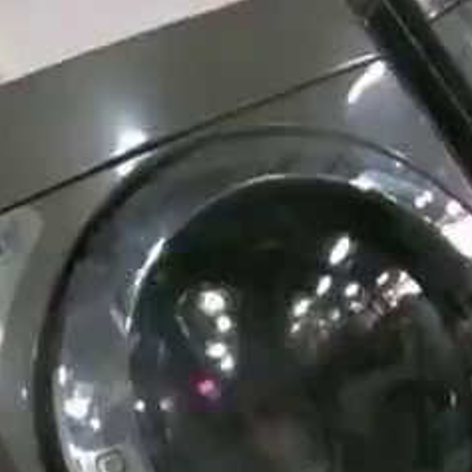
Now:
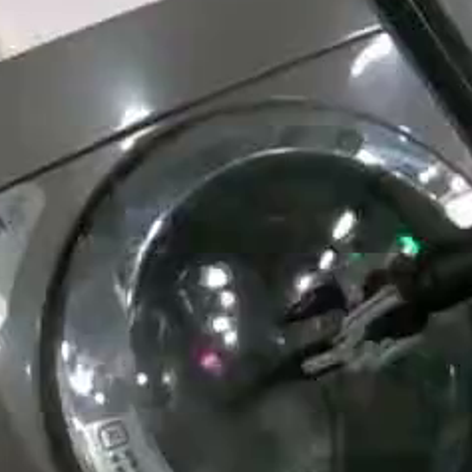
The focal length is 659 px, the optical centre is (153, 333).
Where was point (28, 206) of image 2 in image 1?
[25, 230]
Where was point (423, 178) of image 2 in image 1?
[419, 202]
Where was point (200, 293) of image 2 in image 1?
[197, 319]
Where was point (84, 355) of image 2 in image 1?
[81, 382]
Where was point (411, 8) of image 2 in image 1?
[407, 38]
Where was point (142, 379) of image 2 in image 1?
[140, 406]
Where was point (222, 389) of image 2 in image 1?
[219, 417]
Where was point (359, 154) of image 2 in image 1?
[355, 179]
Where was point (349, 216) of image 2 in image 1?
[345, 241]
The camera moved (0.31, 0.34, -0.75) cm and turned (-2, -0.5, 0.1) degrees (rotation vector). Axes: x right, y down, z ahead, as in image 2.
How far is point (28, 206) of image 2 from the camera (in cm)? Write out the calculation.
Same point in image 1: (25, 230)
Lens distortion: small
Without the rotation = (25, 230) rotated by (2, 0.5, -0.1) degrees = (30, 207)
Parallax in x = 30 − 28 = 2 px, too small to triangulate
Depth by eye ≈ 63.8 cm
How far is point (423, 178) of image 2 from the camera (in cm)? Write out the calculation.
Same point in image 1: (419, 202)
Lens distortion: small
Without the rotation = (419, 202) rotated by (2, 0.5, -0.1) degrees = (428, 177)
Parallax in x = 428 − 423 = 5 px, too small to triangulate
Depth by eye ≈ 70.7 cm
